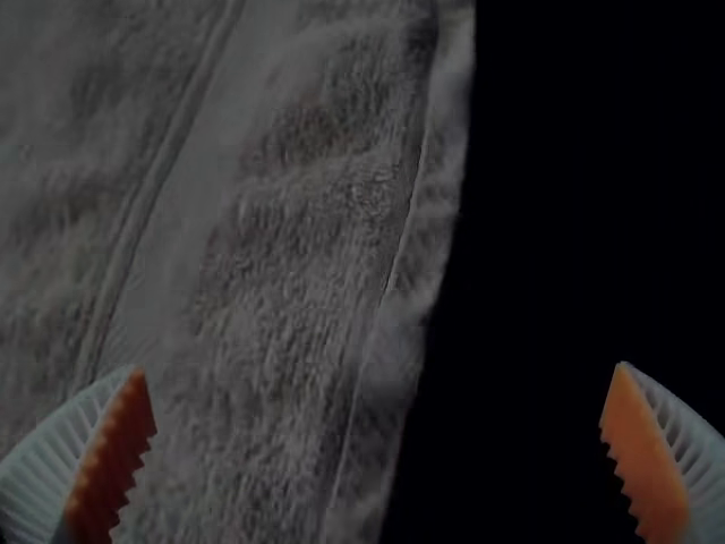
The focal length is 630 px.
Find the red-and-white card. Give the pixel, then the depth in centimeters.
Not found.

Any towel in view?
Yes.

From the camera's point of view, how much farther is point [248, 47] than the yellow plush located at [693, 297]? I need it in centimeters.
Not found.

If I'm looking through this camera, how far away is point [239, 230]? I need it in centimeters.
Approx. 16.0 cm.

